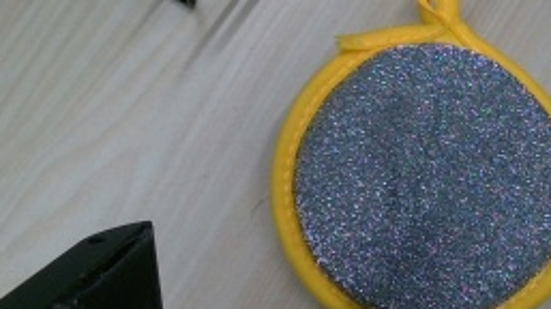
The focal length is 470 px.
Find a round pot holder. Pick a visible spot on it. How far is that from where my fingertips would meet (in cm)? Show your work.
Where the fingertips would meet: at (382, 245), depth ≈ 11.4 cm
Round pot holder: at (432, 187), depth ≈ 17.3 cm
Forward = object depth − fingertip depth = 17.3 − 11.4 = 5.9 cm
Right of the fingertips ≈ 2.3 cm
Down from the fingertips ≈ -1.8 cm
Straight-line distance = √(forward² + right² + down²) = √(5.9² + 2.3² + (-1.8)²) = 6.6 cm
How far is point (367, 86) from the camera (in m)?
0.18
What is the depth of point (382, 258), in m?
0.17
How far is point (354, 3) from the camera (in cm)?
21.0
